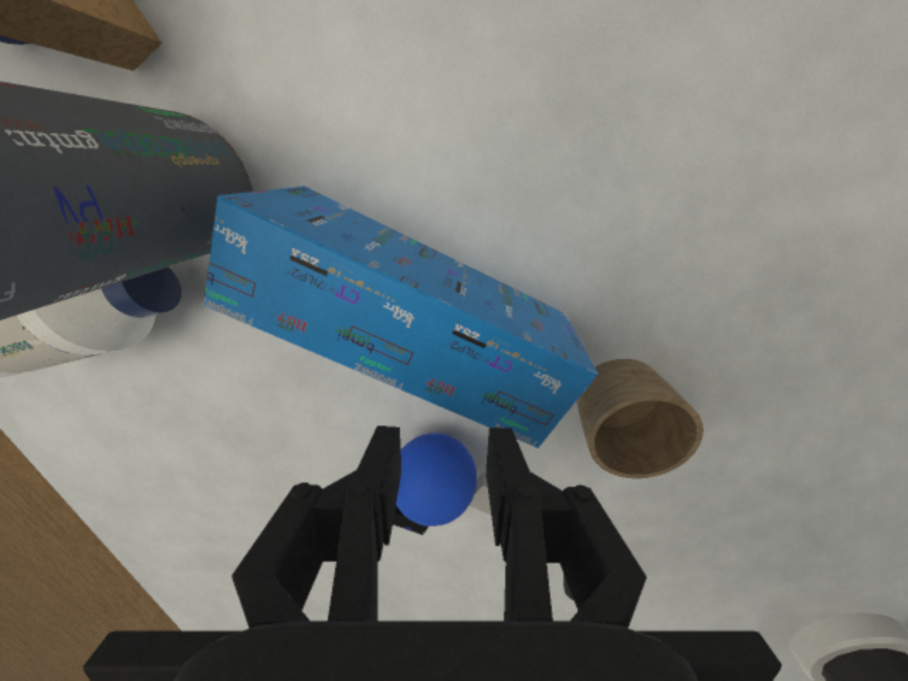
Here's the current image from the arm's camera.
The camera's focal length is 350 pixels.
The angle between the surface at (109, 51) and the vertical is 0 degrees.
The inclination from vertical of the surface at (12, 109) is 0 degrees.
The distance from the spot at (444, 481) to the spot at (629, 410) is 12.4 cm.
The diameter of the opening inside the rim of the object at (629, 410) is 5.1 cm.
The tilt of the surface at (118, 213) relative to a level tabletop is 90 degrees.
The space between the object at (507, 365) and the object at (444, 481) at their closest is 5.5 cm.
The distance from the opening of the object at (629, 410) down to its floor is 3.7 cm.
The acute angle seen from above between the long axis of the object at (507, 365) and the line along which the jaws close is 24 degrees.
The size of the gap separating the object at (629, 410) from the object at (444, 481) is 7.1 cm.
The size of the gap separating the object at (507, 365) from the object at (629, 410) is 3.1 cm.
